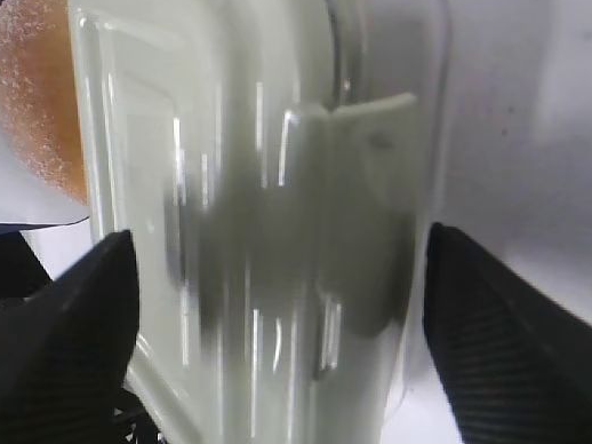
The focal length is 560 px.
How far up or down in the gripper frame must the TCP shift to be aligned with the bread, in millimetres? Answer in a sentence.
In end-effector coordinates, the vertical delta from the gripper's pointing axis to the bread is 16 millimeters up.
How far away does the bread sit from the point where this was shot, in millimetres? Answer in a sentence.
The bread is at a depth of 228 millimeters.
does the gripper need to shift left to line up with the bread
(yes/no)
yes
